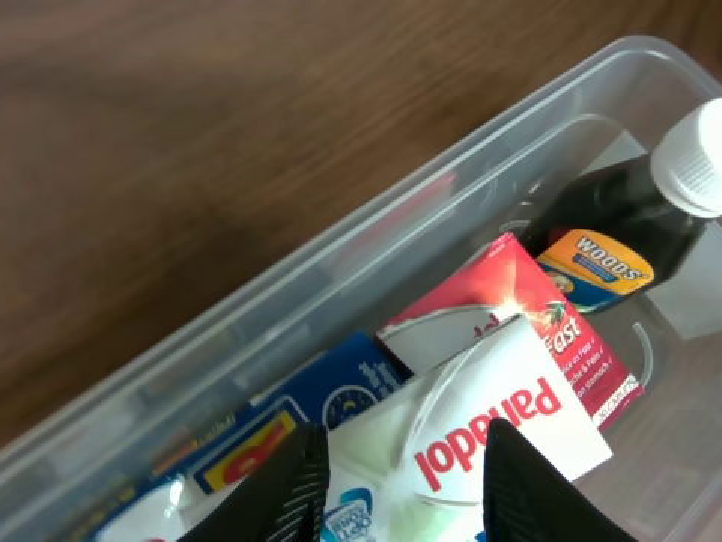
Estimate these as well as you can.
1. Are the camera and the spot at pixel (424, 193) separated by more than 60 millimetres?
Yes
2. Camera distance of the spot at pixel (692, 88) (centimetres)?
Approximately 15.3 centimetres
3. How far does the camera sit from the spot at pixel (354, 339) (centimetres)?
Approximately 18.1 centimetres
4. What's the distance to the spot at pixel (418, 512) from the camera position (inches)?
Approximately 5.3 inches
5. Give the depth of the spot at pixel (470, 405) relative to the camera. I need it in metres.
Approximately 0.142 metres
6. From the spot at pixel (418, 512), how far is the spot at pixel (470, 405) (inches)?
Approximately 1.3 inches
